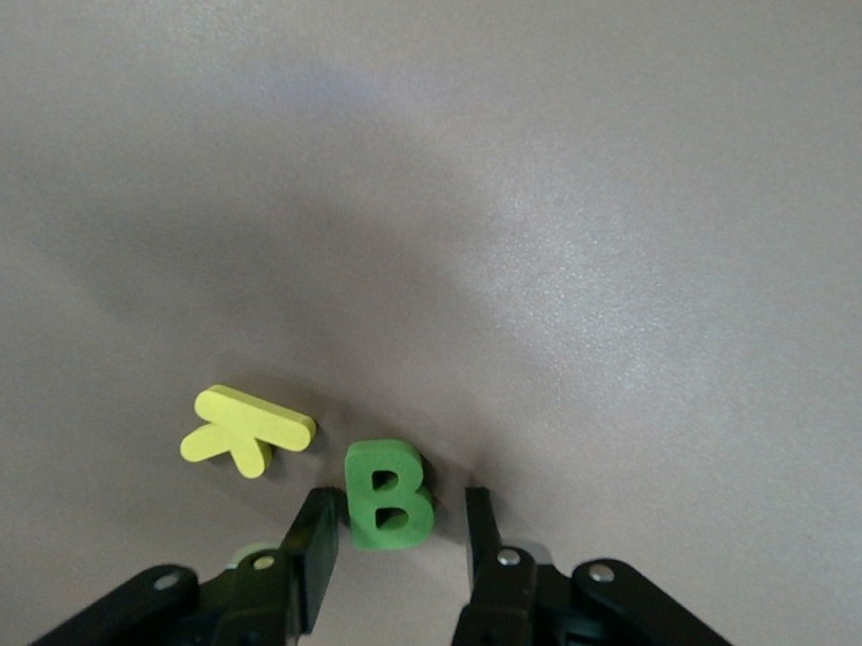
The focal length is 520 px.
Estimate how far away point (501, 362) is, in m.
0.15
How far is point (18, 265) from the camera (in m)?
0.14
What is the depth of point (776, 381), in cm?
15.2
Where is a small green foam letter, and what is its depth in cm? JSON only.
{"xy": [391, 508], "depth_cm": 15.6}
